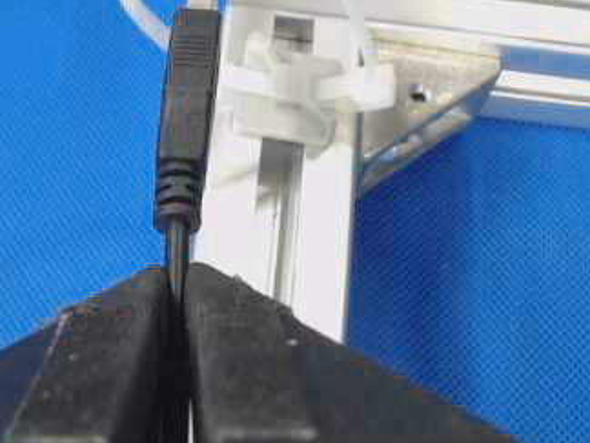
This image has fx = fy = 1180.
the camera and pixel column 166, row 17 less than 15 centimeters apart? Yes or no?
No.
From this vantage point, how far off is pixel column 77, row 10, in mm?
275 millimeters.
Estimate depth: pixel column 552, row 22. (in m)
0.252 meters.
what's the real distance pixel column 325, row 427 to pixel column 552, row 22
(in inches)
6.8 inches.
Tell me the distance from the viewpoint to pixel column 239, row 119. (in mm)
230 millimeters.
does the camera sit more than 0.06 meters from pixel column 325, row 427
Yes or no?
Yes.
